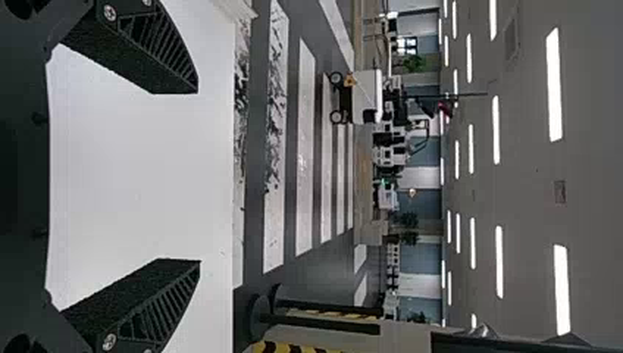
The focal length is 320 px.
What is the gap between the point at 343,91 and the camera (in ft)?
15.104

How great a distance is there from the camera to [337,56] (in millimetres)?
5061

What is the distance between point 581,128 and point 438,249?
433.96 inches

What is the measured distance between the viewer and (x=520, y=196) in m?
4.656

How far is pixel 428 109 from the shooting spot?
6.280 meters

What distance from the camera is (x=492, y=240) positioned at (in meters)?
6.132

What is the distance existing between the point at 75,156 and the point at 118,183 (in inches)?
2.23

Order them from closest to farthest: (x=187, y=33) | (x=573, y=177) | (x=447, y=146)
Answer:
(x=187, y=33) → (x=573, y=177) → (x=447, y=146)

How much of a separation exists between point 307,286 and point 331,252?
114.1cm

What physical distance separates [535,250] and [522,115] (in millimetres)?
1922

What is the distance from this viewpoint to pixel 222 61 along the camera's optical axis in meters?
0.572

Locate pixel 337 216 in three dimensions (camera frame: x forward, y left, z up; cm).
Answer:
(498.9, -32.3, -65.2)

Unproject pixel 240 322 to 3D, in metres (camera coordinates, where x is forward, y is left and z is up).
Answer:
(2.105, 0.505, -0.979)

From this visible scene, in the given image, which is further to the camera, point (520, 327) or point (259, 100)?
point (520, 327)

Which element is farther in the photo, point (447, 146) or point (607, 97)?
point (447, 146)

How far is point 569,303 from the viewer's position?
3.274 metres

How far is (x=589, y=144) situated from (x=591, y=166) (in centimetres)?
20.4

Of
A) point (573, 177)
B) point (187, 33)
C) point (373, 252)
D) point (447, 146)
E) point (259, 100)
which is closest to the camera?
point (187, 33)

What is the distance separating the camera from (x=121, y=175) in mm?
367

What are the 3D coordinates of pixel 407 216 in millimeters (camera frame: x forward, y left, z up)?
(13540, -3870, -1775)

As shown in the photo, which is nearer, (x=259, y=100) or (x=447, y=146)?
(x=259, y=100)

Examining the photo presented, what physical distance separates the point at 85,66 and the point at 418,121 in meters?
11.876

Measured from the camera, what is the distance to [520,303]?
4.655m
